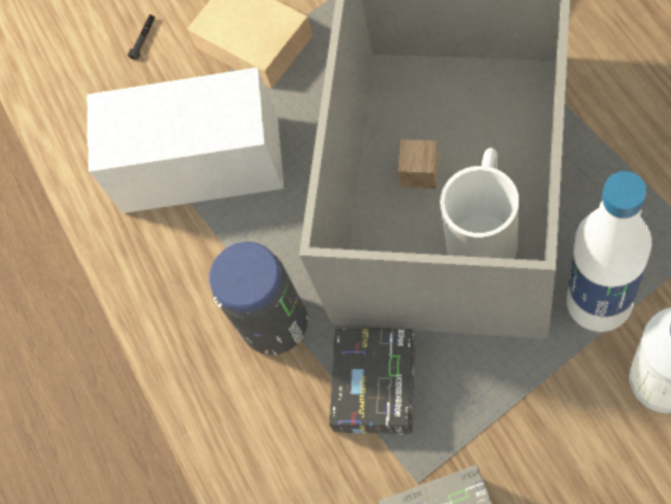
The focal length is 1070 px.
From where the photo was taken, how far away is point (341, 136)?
3.143 feet

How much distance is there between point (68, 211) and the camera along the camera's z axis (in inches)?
43.05

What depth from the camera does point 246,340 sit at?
0.97 metres

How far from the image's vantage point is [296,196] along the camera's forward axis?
41.75 inches

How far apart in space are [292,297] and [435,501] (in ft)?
0.70

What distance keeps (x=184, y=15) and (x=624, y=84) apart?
1.539 ft

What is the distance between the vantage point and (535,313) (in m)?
0.91

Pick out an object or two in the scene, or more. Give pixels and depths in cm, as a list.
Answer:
- jar (259,297): 88.4 cm

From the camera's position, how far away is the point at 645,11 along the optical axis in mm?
1084

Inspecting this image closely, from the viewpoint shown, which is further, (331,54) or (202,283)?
(202,283)

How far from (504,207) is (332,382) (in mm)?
224

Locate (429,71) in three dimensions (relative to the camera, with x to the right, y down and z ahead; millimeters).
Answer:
(96, -183, 1090)

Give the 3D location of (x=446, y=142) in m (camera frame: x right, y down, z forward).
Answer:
(0.109, -0.108, 1.056)

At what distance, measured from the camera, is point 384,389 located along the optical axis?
939mm

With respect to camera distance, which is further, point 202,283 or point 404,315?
point 202,283

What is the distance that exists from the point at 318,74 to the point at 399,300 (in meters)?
0.30

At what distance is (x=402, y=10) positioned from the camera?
1030 millimetres
